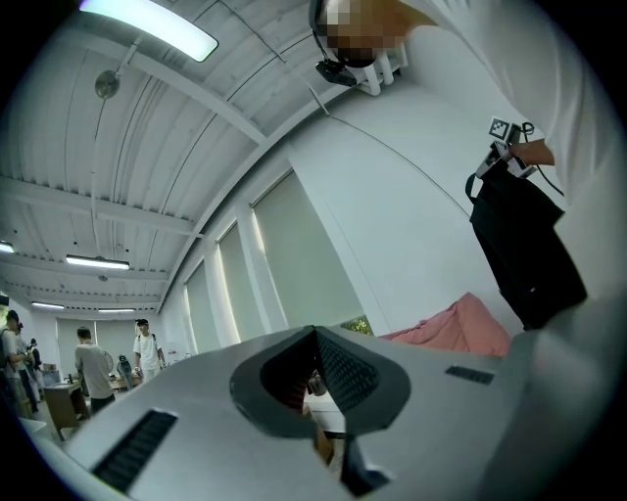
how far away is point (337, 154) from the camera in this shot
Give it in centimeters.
112.9cm
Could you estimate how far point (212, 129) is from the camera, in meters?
1.100m
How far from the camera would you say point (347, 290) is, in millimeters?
1123mm
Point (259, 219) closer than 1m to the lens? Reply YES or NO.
NO
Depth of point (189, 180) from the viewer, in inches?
57.4in
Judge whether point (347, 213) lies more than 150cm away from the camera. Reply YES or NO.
NO
